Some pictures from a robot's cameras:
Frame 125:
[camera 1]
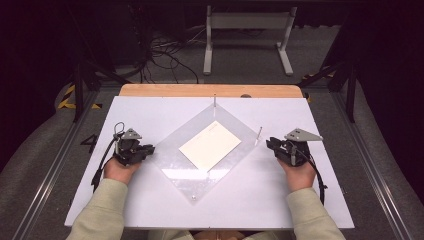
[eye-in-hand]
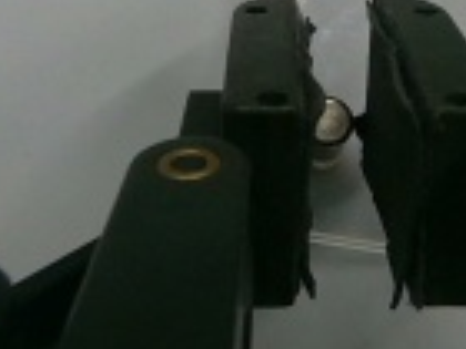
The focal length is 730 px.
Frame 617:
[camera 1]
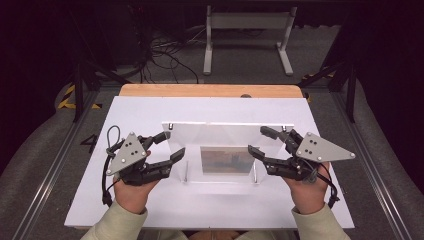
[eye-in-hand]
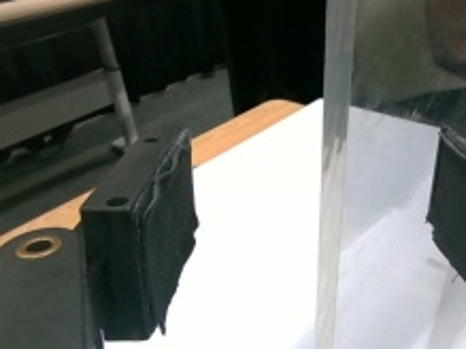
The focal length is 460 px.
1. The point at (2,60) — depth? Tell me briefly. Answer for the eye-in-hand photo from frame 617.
Somewhere near 1949 mm.
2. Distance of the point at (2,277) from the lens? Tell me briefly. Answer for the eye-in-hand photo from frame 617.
Roughly 71 mm.
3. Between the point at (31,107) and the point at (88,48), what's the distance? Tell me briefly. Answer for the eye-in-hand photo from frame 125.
roughly 13 mm
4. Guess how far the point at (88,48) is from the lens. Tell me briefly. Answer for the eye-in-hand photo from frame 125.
The camera is 119 mm from the point at (88,48).
